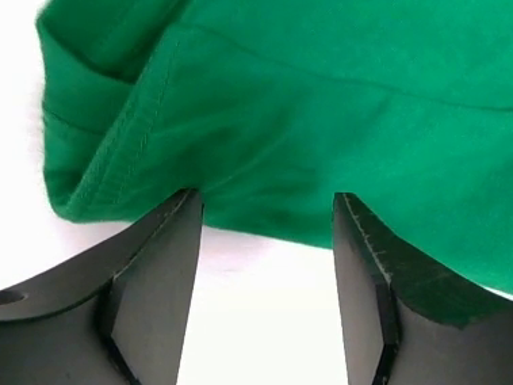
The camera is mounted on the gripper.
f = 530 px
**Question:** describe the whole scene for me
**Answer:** A piece of green fabric with visible seams lies on a plain white surface, folded over at the left. Two dark gripper fingers reach in from the bottom corners, with their tips near the fabric's lower edge.

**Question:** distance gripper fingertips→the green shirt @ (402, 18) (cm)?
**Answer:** It's 6.5 cm.

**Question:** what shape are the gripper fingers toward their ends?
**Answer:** tapered, narrowing at the tips

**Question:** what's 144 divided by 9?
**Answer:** 144 divided by 9 is 16.

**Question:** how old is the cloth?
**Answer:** Can't tell the cloth's age from a photo.

